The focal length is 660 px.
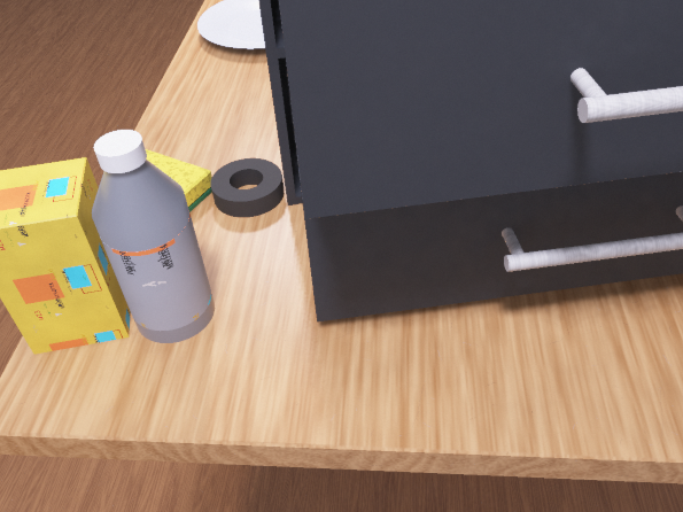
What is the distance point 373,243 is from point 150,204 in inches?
5.89

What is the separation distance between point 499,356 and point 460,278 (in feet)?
0.205

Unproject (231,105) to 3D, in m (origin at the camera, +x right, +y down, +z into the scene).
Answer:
(-0.127, -0.174, 0.755)

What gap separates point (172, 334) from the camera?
49.6 centimetres

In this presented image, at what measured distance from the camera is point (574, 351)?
47.6 cm

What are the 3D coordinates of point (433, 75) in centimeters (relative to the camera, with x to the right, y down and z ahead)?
(4.3, -8.4, 30.6)

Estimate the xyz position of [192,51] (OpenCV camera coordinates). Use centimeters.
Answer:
(-19.6, -27.0, 86.1)

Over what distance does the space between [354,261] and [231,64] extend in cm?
46.7

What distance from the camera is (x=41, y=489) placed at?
4.117 ft

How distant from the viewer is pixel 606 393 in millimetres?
450

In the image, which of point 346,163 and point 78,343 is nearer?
point 346,163

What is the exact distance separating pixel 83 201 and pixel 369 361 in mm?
229

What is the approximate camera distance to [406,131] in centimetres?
32.5

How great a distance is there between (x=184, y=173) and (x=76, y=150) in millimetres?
1659

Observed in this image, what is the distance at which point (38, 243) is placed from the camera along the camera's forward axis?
43.2 cm

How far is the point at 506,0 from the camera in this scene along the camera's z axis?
28.6 centimetres

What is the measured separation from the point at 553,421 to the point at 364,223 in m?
0.181

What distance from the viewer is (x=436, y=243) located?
0.456 m

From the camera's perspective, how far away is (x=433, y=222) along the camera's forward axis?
442 millimetres
